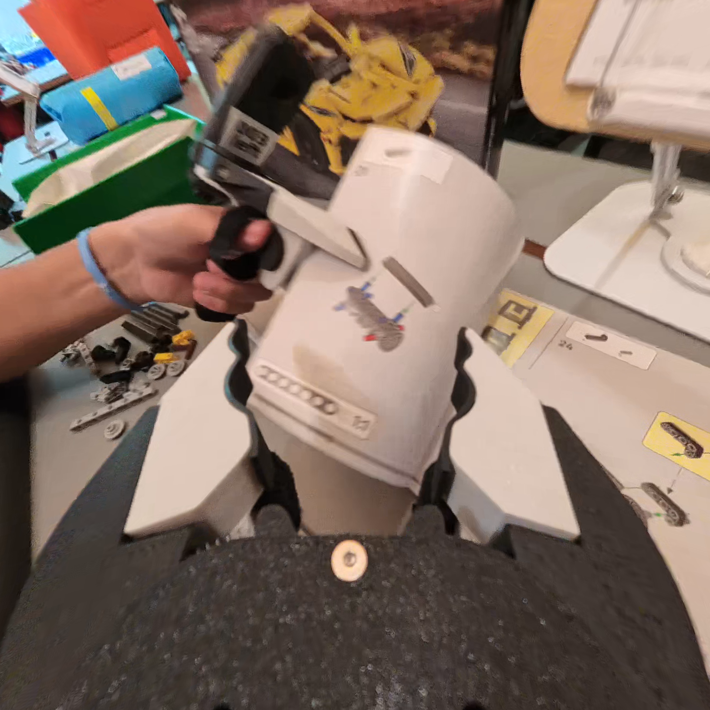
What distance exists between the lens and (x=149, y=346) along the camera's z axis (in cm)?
34.4

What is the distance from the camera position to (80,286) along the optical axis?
24.1 centimetres

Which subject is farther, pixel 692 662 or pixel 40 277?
pixel 40 277

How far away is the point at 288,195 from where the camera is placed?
0.566ft

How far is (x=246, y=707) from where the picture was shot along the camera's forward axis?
0.036 metres

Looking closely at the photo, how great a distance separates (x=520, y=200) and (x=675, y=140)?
194mm

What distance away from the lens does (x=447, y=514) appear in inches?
6.83

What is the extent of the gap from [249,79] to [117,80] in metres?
1.088

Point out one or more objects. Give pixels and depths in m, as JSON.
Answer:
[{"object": "green box", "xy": [98, 189], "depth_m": 0.387}, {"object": "curled page", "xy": [384, 307], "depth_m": 0.166}, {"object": "booklet", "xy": [595, 384], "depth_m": 0.211}]

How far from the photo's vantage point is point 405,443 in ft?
0.531

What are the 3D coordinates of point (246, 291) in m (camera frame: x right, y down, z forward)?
(-0.085, -0.050, 0.233)

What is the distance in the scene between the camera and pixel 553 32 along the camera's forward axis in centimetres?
18.8

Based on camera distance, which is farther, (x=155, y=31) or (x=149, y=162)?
(x=155, y=31)

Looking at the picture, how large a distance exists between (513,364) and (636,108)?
15.9 centimetres

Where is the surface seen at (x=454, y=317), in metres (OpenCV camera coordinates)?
(0.058, -0.022, 0.175)

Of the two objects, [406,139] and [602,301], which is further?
[602,301]

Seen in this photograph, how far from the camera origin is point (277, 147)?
1.340 ft

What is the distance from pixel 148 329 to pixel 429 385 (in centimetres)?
34.7
